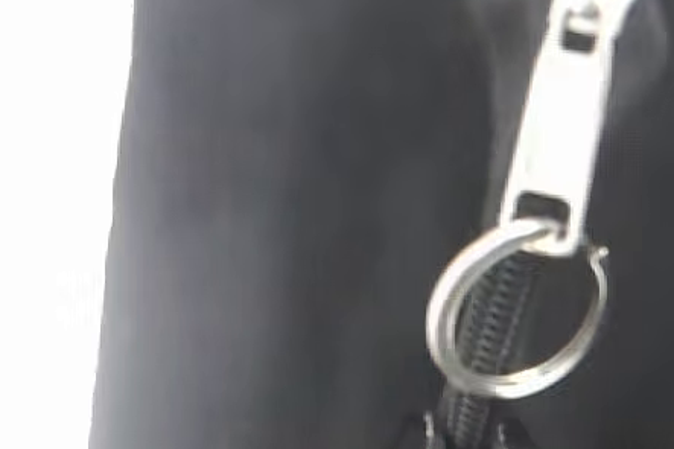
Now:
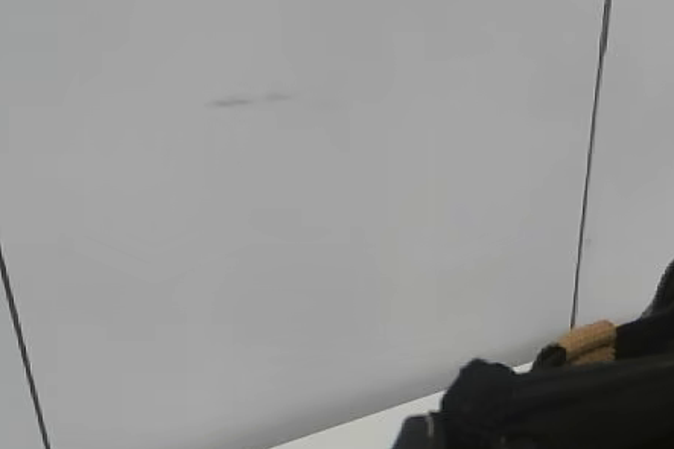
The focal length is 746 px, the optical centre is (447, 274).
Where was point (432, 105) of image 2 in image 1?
out of view
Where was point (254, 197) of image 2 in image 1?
out of view
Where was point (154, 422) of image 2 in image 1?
out of view
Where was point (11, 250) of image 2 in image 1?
out of view
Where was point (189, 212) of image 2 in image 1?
out of view
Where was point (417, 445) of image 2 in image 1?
on the gripper
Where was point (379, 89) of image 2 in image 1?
out of view
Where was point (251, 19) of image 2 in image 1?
out of view
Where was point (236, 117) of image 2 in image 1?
out of view
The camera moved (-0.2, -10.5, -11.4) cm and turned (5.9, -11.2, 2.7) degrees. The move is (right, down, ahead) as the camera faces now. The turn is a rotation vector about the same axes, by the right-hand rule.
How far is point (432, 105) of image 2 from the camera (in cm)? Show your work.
Match in image 1: out of view, so can't triangulate
Depth ~ 47.6 cm
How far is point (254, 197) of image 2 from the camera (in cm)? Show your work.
Match in image 1: out of view, so can't triangulate
Depth ~ 44.1 cm
